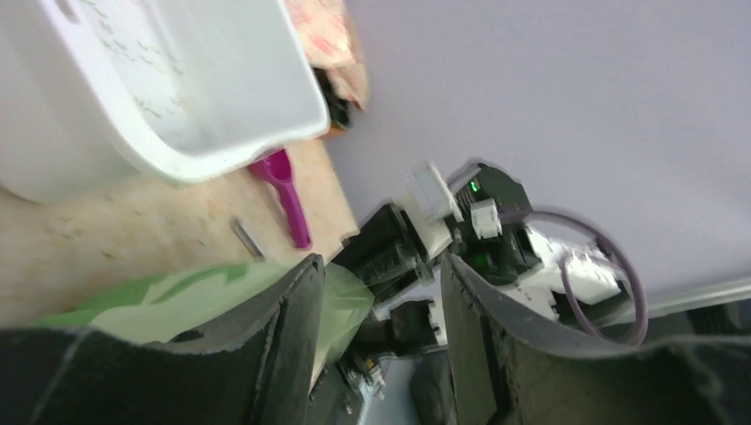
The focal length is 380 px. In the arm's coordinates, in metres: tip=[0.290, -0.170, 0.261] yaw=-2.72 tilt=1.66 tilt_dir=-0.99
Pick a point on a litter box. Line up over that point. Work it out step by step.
Litter box: pixel (160, 88)
Going straight down, the gripper lands at: (2, 402)
Gap right in the image ≈ -0.071 m, after correcting for the viewing angle (in raw pixels, the point is right of the landing spot)
Gap up in the image ≈ 0.303 m
Image right, in the arm's axes = (cos(yaw), sin(yaw)) = (cos(-2.72), sin(-2.72)) = (-0.912, -0.409)
Image up, in the arm's axes = (-sin(yaw), cos(yaw)) = (0.409, -0.912)
Move = gap right · image right + gap up · image up = -0.071 · (-0.912, -0.409) + 0.303 · (0.409, -0.912) = (0.189, -0.247) m
Goal = tip + move = (0.290, -0.170) + (0.189, -0.247) = (0.479, -0.417) m
Distance to move = √(0.189² + (-0.247)²) = 0.311 m
Already lined up (within 0.02 m)? 0.311 ≥ 0.02, so no
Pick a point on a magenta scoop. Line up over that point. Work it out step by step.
Magenta scoop: pixel (272, 168)
Going straight down, the gripper lands at: (2, 402)
Gap right in the image ≈ 0.090 m
Gap up in the image ≈ 0.355 m
Image right, in the arm's axes = (cos(yaw), sin(yaw)) = (cos(-2.72), sin(-2.72)) = (-0.912, -0.409)
Image up, in the arm's axes = (-sin(yaw), cos(yaw)) = (0.409, -0.912)
Move = gap right · image right + gap up · image up = 0.090 · (-0.912, -0.409) + 0.355 · (0.409, -0.912) = (0.063, -0.361) m
Goal = tip + move = (0.290, -0.170) + (0.063, -0.361) = (0.353, -0.531) m
Distance to move = √(0.063² + (-0.361)²) = 0.366 m
Already lined up (within 0.02 m)? 0.366 ≥ 0.02, so no
